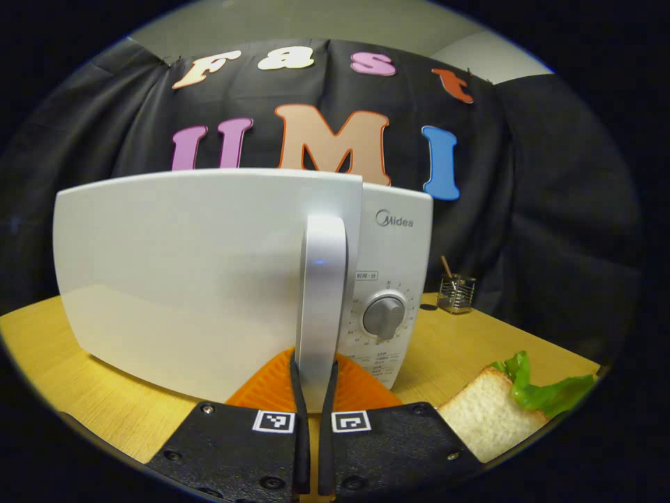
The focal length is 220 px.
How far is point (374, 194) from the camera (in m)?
0.153
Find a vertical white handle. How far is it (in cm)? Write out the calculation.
Location: (322, 266)
Edges: (299, 313), (340, 315)
Span in the image = √((340 - 299)² + (315 - 313)²) = 41 px
Real span ≈ 2.2 cm
Distance = focal length × real span / span in the image = 220 × 2.2 / 41 = 11.8 cm
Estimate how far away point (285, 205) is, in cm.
13.7
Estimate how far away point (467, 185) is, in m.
0.591
